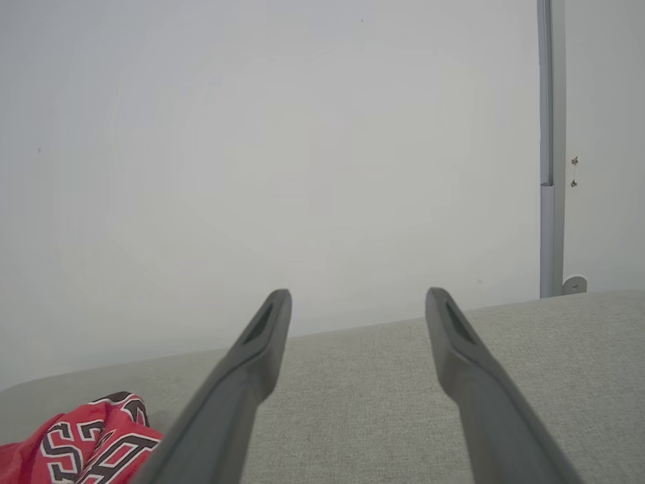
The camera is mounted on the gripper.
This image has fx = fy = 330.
1. Give me the depth of the point at (547, 133).
20.5 inches
2. please estimate depth for the point at (103, 292)
25.4 inches
3. The pale wall @ (225, 134) is less than 10 inches from camera, true?
nope
4. For this image, determine the depth of the garment @ (83, 443).
11.2 inches
5. What distance is there between the garment @ (83, 443) and the pale wall @ (225, 134)?
16.2 inches
